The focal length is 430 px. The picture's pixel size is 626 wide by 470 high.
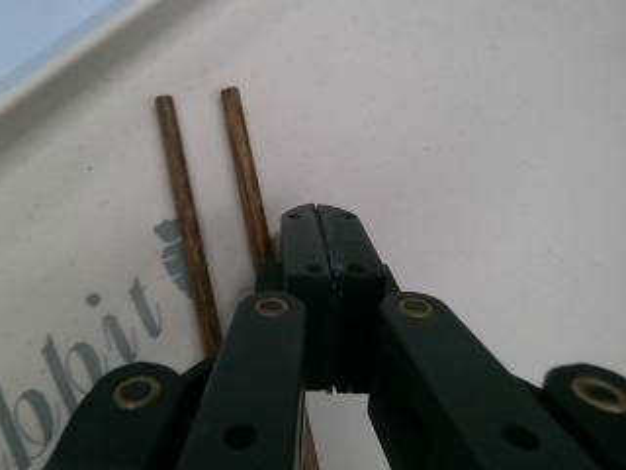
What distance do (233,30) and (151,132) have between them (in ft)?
0.12

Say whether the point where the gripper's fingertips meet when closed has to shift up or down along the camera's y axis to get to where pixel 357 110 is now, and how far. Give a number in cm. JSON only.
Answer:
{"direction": "up", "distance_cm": 3.8}

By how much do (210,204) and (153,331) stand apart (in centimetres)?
3.3

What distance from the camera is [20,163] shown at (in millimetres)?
86

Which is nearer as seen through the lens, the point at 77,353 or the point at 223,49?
the point at 77,353

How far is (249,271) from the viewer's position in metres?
0.11

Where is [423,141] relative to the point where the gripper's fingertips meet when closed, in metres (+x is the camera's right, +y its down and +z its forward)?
(0.034, -0.030, 0.021)

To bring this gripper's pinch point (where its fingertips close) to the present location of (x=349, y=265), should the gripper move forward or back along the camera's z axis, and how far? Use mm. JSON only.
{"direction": "back", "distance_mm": 32}

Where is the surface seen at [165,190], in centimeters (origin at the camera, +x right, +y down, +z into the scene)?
(-3.6, -1.1, 10.0)

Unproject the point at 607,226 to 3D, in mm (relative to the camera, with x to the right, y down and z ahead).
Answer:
(106, -3, 163)

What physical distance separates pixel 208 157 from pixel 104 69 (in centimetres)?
3.1

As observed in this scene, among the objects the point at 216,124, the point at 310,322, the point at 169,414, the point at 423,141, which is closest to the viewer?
the point at 169,414

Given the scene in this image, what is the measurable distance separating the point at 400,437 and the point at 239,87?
0.09 m

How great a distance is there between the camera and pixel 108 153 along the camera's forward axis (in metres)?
0.10

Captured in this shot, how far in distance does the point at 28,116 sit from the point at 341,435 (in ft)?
0.35

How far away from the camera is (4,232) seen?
85 mm

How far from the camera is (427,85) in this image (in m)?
0.14

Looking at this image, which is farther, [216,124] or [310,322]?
[216,124]

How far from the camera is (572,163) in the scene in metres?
0.16

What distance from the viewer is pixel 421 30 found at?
137 millimetres

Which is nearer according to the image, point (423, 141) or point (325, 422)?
point (325, 422)

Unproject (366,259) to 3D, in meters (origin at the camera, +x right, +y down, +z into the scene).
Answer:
(0.010, 0.005, 0.082)

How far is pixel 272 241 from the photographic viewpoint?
4.31 inches

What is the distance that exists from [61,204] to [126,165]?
0.02m

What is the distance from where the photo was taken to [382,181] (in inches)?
4.95

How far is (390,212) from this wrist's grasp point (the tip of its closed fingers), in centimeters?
2.8

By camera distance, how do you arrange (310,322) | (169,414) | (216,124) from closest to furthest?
(169,414) < (310,322) < (216,124)
